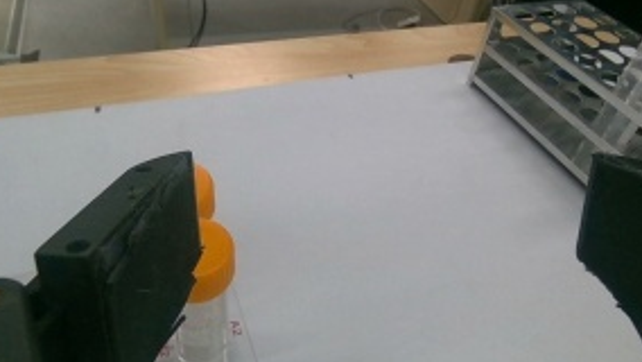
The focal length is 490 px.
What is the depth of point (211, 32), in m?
1.774
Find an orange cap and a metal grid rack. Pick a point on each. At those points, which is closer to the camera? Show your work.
Orange cap: at (213, 270), depth ≈ 12.6 cm
Metal grid rack: at (557, 48), depth ≈ 35.4 cm
Compare the depths: 12.6 < 35.4
Closer: orange cap
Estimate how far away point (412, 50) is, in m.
0.508
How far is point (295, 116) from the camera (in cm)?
37.1
